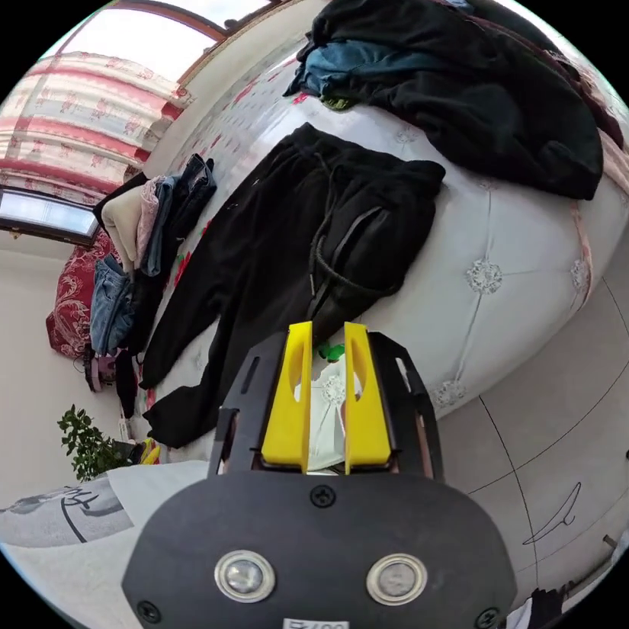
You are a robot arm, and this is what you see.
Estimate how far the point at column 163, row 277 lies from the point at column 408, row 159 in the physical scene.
99.3 centimeters

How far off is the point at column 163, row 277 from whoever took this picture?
81.8 centimeters

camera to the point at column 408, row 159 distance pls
26.8 centimeters

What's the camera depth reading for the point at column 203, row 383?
45.1 centimeters

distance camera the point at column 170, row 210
66.2 centimeters

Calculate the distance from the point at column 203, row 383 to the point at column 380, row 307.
43.1 centimeters

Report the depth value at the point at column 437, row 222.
23.4 centimeters

